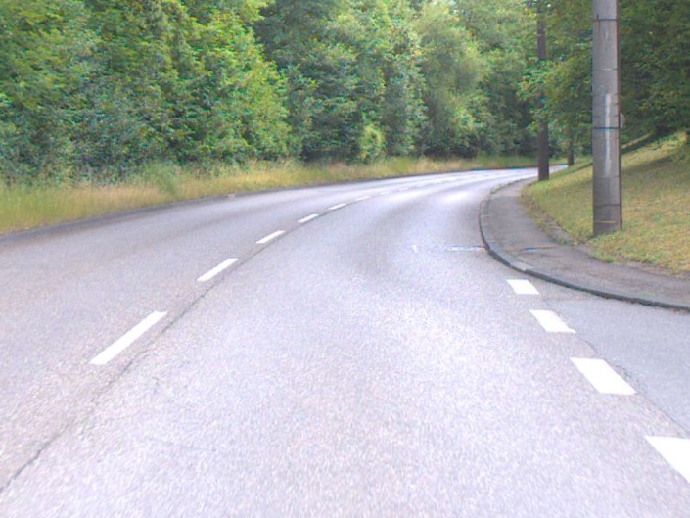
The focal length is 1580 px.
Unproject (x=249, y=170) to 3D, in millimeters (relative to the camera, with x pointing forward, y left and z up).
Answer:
(47602, 2891, 2517)

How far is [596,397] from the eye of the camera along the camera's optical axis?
9.81 meters

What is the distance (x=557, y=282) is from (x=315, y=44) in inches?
1898

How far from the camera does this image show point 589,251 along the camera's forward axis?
20.0m

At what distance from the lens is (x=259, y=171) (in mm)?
50060

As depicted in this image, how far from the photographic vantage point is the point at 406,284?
55.2 ft

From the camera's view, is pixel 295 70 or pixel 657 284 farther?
pixel 295 70

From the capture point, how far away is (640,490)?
283 inches

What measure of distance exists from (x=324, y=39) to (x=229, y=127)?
18.4 m

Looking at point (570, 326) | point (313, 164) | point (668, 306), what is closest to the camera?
point (570, 326)

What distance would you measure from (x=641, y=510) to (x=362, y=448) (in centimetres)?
171

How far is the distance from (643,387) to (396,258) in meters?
10.3

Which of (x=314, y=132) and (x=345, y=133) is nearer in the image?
(x=314, y=132)

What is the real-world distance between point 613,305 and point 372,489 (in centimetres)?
824

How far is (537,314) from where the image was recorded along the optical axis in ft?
46.6

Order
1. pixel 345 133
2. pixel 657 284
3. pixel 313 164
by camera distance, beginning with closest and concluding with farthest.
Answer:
pixel 657 284
pixel 313 164
pixel 345 133

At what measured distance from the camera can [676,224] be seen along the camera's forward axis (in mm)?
20270

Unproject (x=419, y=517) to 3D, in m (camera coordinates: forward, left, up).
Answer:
(6.53, -0.30, -1.00)

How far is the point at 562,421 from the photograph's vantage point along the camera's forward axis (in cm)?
885

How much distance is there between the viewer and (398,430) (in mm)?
8458

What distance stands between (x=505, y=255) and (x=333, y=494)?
13619mm

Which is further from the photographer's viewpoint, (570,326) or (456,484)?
(570,326)

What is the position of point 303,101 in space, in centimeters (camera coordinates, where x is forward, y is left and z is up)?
(6074, 159, 580)
